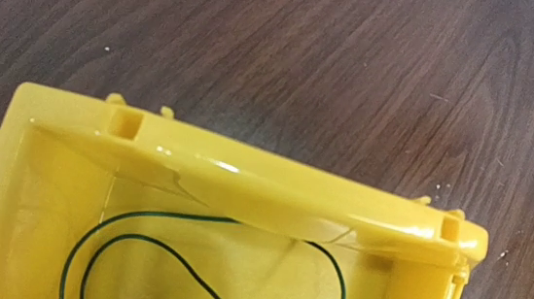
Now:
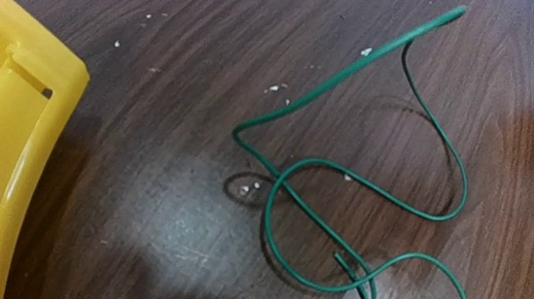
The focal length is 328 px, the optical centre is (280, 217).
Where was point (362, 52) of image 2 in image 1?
out of view
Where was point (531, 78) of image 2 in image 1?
out of view
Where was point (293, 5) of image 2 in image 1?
[512, 169]
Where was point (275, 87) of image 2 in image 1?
[503, 254]
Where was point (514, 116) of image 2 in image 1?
out of view
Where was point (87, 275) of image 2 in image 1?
out of view
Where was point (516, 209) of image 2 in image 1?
out of view
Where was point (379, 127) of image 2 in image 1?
out of view
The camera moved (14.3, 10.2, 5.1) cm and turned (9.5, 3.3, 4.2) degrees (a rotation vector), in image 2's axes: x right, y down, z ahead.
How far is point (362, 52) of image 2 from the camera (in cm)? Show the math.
In image 1: out of view, so can't triangulate
Depth by eye ≈ 15.4 cm
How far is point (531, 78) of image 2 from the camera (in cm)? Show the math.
In image 1: out of view, so can't triangulate
Depth by eye ≈ 21.0 cm
